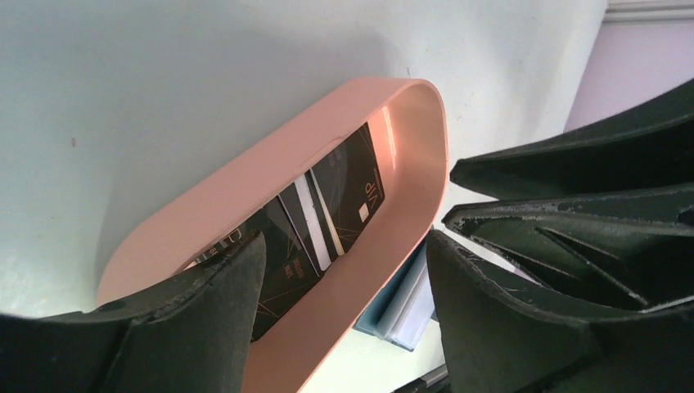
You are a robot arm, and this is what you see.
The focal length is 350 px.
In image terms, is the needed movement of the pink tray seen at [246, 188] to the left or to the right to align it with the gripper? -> Right
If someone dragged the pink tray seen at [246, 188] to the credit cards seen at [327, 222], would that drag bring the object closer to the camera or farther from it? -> Farther
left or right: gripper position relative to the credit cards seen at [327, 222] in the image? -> Right
